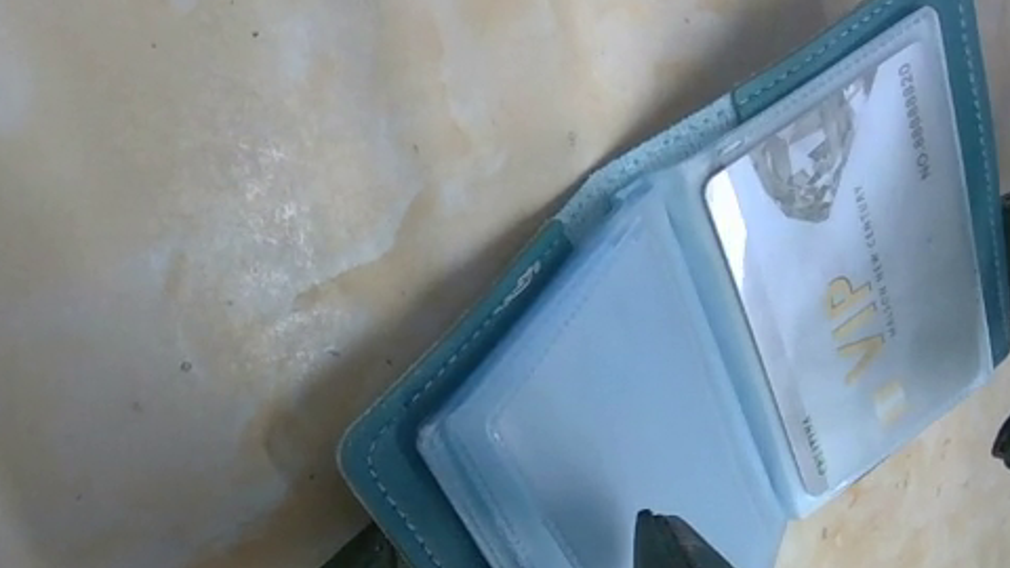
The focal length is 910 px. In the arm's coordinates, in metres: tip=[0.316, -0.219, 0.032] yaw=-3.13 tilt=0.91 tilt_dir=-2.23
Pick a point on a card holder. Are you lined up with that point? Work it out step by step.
Card holder: pixel (489, 463)
Where the gripper would land if it went straight down: (522, 536)
Offset right in the picture ~ -0.007 m
Offset up in the picture ~ 0.014 m
Picture right, in the arm's axes = (cos(yaw), sin(yaw)) = (cos(-3.13), sin(-3.13)) = (-1.000, -0.012)
Picture up, in the arm's axes = (-sin(yaw), cos(yaw)) = (0.012, -1.000)
Move = offset right * picture right + offset up * picture up = -0.007 * (-1.000, -0.012) + 0.014 * (0.012, -1.000) = (0.007, -0.014) m
New position = tip + move = (0.316, -0.219) + (0.007, -0.014) = (0.323, -0.233) m
Length of the move = sqrt(0.007**2 + (-0.014)**2) = 0.016 m
Lined up (within 0.02 m)? 0.016 < 0.02, so yes
